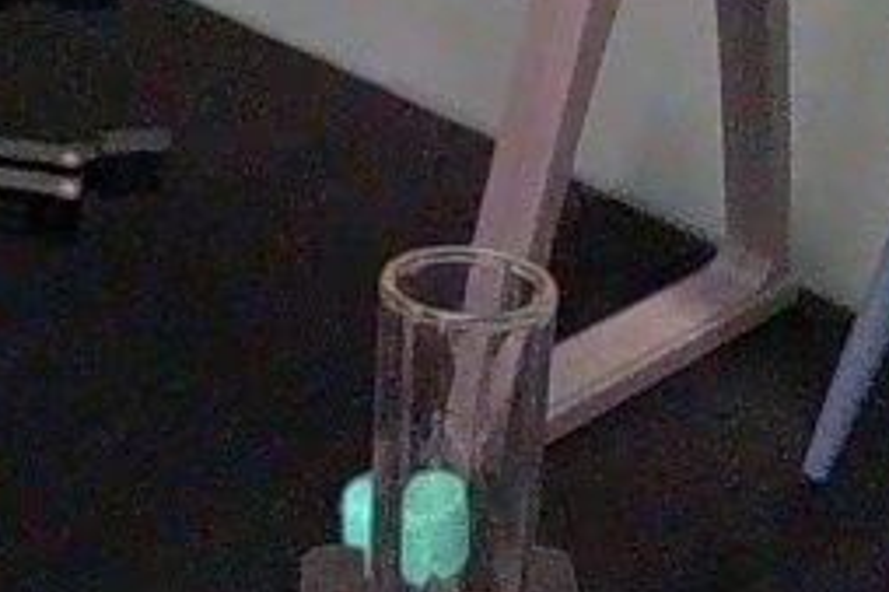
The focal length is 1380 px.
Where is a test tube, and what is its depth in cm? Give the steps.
Pixel: (463, 359)
Edge pixels: (372, 552), (522, 564)
Apparent span = √((522 - 372)² + (564 - 552)²) = 150 px
True span ≈ 1.5 cm
Depth = focal length · true span / apparent span = 1380 · 1.5 / 150 = 13.8 cm
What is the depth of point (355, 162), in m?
0.62
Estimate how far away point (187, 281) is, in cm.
51.9
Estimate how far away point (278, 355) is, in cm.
47.7
